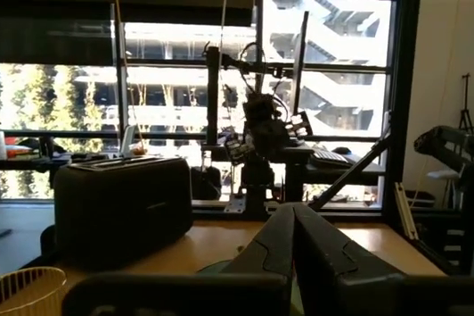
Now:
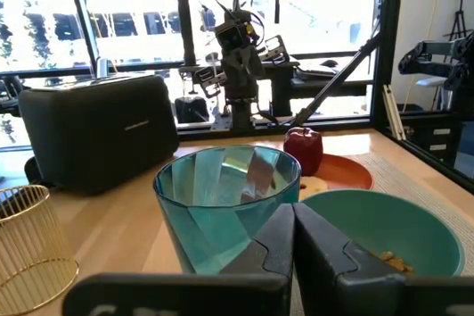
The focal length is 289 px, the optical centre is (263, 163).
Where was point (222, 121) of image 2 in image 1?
[236, 203]
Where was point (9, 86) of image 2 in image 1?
[43, 145]
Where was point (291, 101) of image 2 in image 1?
[304, 185]
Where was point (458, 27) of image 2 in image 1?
[465, 123]
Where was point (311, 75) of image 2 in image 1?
[324, 162]
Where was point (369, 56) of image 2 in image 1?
[381, 154]
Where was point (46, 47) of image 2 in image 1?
[82, 110]
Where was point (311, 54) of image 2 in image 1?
[324, 136]
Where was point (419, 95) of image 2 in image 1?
[430, 185]
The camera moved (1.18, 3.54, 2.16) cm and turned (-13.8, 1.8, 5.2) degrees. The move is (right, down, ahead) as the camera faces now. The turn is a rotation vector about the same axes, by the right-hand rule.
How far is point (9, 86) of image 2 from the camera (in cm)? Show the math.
Same point in image 1: (43, 145)
Lens distortion: small
Without the rotation = (43, 145) rotated by (13.8, -1.8, -5.2) degrees = (16, 94)
Shift in y = 94 − 86 = 8 px, too small to triangulate
Depth by eye ≈ 200.2 cm
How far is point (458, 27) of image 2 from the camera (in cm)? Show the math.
Same point in image 1: (465, 123)
Lens distortion: small
Without the rotation = (465, 123) rotated by (13.8, -1.8, -5.2) degrees = (458, 31)
Shift in y = 31 − 27 = 4 px, too small to triangulate
Depth by eye ≈ 314.6 cm
